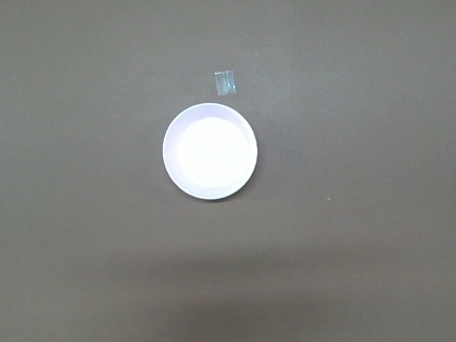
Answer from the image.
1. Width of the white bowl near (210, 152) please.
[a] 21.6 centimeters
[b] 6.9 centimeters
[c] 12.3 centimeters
c
